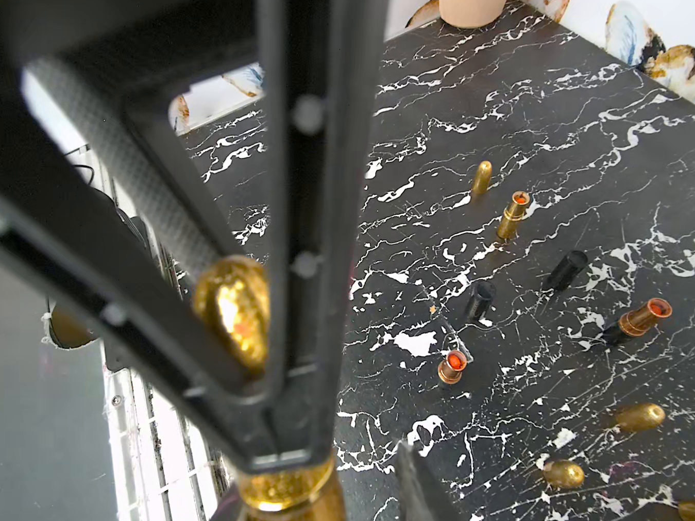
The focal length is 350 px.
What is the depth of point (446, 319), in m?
0.37
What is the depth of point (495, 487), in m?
0.29
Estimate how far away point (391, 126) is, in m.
0.51
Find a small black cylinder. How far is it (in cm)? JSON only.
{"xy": [574, 261], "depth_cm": 33.4}
